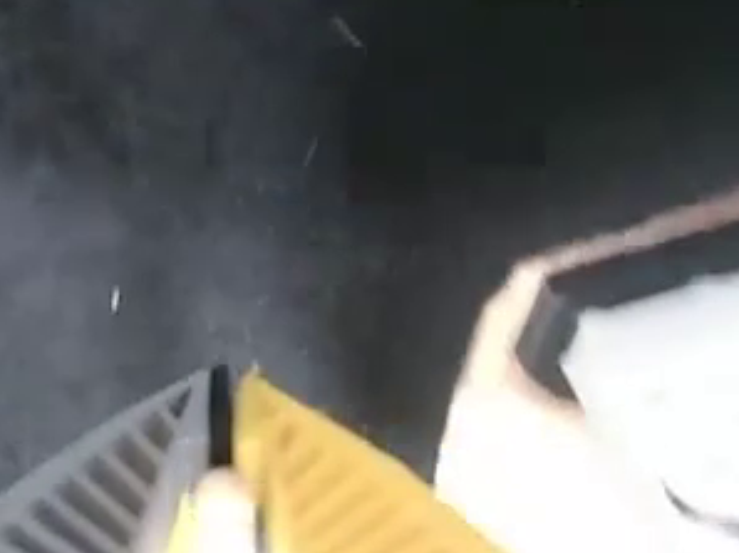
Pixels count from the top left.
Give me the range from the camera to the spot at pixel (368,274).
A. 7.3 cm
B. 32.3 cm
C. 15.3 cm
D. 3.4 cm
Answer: C
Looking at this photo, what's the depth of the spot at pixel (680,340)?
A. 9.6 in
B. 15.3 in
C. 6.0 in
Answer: C
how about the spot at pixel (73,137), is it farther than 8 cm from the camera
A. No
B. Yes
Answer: B
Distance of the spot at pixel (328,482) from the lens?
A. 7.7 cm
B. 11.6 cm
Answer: B
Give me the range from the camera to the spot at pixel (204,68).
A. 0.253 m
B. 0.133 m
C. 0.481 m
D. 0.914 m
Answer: B
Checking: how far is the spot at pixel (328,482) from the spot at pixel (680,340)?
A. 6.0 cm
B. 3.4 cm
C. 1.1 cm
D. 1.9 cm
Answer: A
